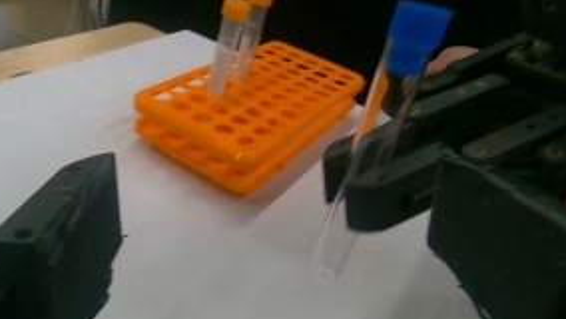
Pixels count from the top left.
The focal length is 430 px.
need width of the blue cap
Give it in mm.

Approximately 14mm.

